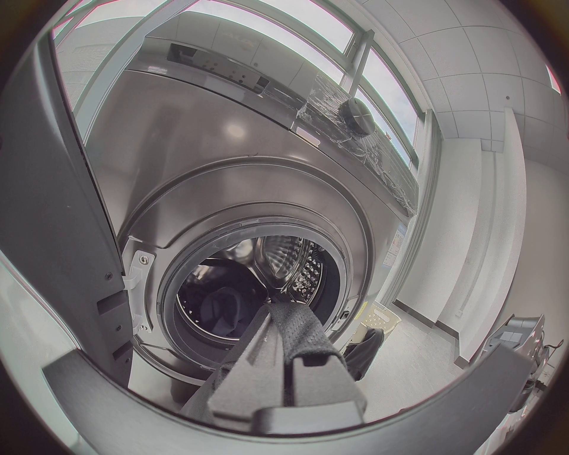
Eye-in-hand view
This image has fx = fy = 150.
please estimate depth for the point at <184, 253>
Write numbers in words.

six inches

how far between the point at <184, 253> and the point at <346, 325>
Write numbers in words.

fifteen inches

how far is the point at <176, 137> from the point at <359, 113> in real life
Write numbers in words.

nine inches

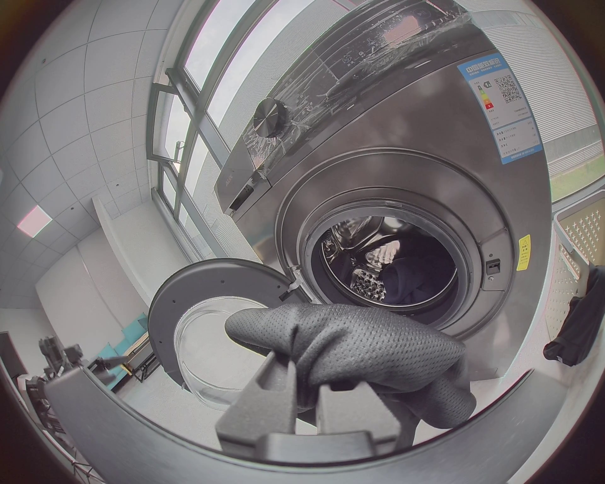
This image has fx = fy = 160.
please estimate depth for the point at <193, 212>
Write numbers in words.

ninety-two inches

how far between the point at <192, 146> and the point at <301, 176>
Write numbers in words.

eighty-two inches

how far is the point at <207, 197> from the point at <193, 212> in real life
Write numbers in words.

twenty-five inches

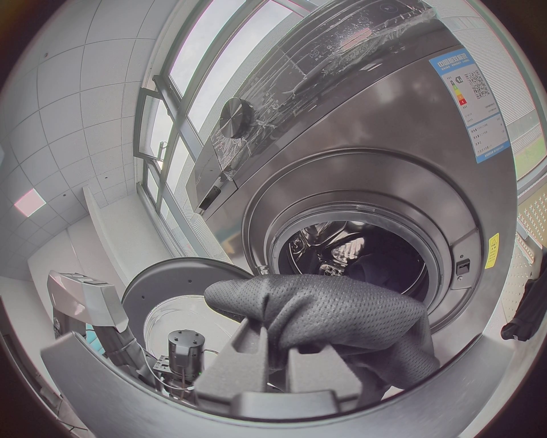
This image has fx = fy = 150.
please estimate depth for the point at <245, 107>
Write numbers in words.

six inches

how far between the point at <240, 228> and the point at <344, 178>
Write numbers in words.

nine inches

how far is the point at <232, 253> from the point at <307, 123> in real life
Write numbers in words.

thirteen inches

